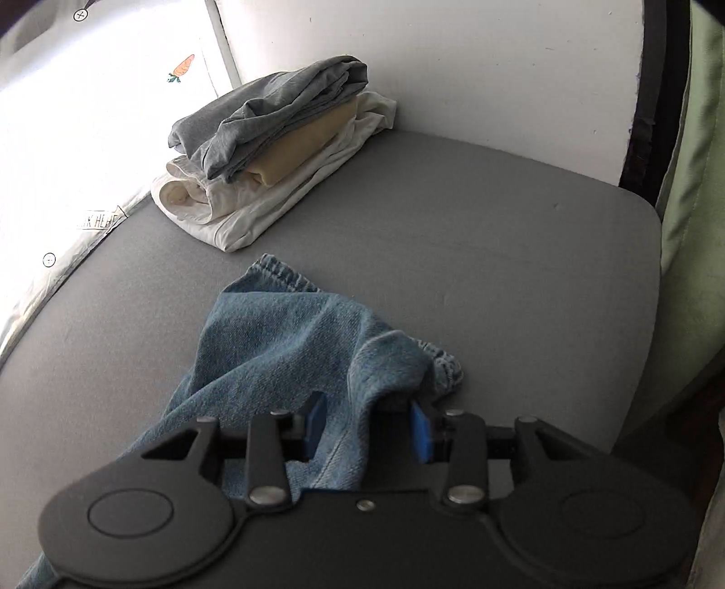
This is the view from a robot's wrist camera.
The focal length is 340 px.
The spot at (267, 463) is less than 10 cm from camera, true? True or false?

true

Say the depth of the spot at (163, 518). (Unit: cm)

4.3 cm

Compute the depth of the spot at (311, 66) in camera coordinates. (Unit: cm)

31.0 cm

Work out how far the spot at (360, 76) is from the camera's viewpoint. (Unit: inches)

13.8 in

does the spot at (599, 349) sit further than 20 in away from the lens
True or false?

false

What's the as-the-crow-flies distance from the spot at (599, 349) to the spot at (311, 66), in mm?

407 mm

